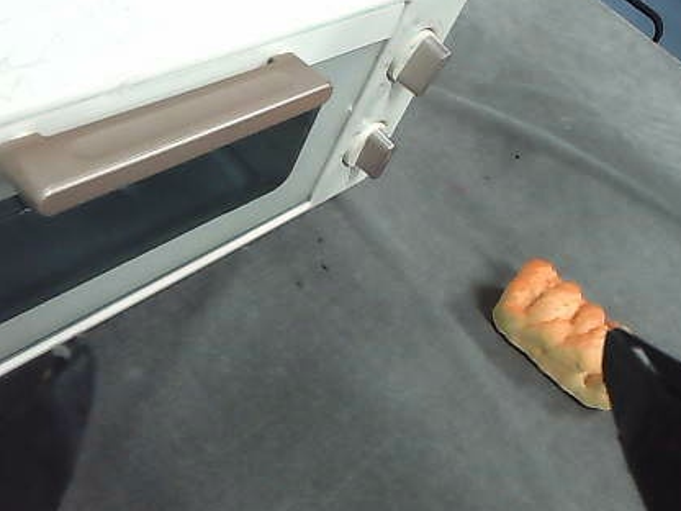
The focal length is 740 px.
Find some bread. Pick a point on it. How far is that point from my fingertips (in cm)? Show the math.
Where the fingertips would meet: at (357, 354), depth: about 12.3 cm
Bread: at (560, 328), depth: about 48.2 cm
Forward = object depth - fingertip depth = 48.2 - 12.3 = 35.9 cm
Right of the fingertips: about 13.4 cm
Down from the fingertips: about 6.9 cm
Total distance = sqrt(forward^2 + right^2 + down^2) = sqrt(35.9^2 + 13.4^2 + 6.9^2) = 38.9 cm
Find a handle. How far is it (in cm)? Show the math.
Pixel: (162, 130)
Opposite edges: (153, 102), (173, 166)
Apparent size = sqrt((173 - 153)^2 + (166 - 102)^2) = 67 px
Real size: about 2.6 cm
Depth = focal length * real size / apparent size = 740 * 2.6 / 67 = 28.7 cm
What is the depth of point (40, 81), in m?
0.243
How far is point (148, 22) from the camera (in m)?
0.281
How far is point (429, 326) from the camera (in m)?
0.499
